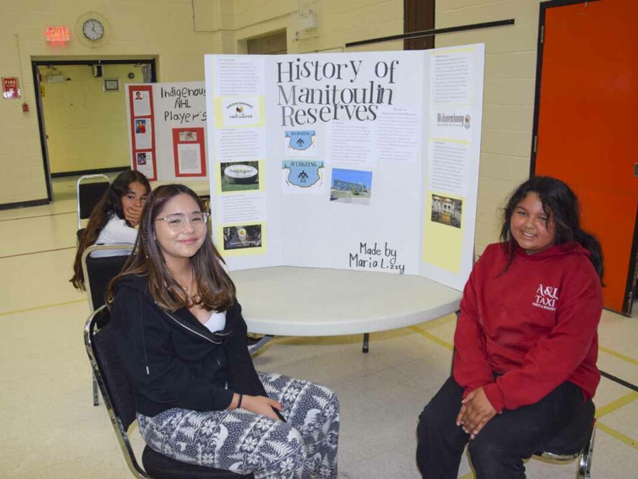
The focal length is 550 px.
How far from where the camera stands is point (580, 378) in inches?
66.0

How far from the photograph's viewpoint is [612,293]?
3768mm

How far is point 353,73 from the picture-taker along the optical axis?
2.08 m

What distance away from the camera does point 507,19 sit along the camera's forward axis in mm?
4213

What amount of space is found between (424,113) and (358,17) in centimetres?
446

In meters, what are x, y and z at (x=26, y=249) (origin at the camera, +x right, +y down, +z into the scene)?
(-2.97, 0.10, 5.52)

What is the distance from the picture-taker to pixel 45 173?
8.04 meters

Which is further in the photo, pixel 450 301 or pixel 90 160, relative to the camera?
pixel 90 160

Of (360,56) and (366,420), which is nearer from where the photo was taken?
(360,56)

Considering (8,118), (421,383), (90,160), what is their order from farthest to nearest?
(90,160) > (8,118) > (421,383)

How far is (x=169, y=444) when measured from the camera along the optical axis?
1489 mm

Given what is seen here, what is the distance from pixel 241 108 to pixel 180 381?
109 cm

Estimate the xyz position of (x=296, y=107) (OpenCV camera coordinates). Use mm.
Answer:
(-87, -516, 2144)

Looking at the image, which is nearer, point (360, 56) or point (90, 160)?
point (360, 56)

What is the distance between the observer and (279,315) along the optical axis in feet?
5.81

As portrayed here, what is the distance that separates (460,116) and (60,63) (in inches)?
318

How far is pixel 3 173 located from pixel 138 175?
5.99 meters

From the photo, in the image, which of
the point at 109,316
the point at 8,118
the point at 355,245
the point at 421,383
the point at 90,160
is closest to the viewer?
the point at 109,316

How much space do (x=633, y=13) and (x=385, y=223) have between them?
2.48m

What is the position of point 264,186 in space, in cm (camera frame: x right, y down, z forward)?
(-22, -21, 219)

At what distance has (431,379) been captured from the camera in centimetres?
284

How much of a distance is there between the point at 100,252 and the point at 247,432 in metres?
1.43

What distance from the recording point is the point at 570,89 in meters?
3.85
